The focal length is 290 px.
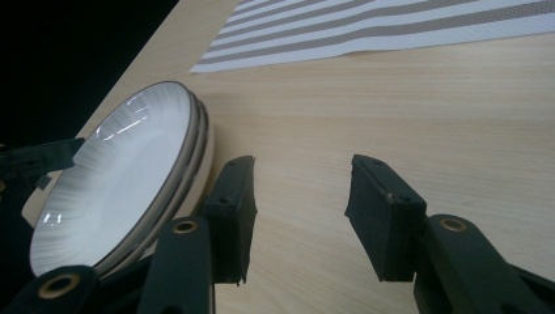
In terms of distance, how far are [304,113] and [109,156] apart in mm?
209

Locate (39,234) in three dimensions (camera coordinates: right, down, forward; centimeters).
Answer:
(-20.5, 6.8, 24.4)

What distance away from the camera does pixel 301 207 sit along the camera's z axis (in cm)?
17.8

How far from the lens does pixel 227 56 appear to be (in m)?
0.336

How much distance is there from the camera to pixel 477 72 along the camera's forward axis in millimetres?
163

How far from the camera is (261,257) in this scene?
0.575ft

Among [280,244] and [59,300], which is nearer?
[59,300]

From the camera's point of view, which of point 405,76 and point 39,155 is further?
point 39,155

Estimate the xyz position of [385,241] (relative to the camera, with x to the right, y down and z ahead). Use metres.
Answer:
(0.027, 0.021, 0.072)

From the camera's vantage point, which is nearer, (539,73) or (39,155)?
(539,73)

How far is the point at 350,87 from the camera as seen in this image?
0.208 m

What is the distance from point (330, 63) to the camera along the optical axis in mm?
233

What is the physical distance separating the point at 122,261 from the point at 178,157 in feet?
0.239

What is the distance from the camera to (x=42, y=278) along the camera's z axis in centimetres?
5.4

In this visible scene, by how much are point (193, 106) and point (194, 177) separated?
55 millimetres

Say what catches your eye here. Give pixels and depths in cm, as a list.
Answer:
- plates (123, 162): 28.7 cm

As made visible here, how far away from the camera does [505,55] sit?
15.9cm

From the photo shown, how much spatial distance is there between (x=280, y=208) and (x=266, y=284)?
1.83 inches
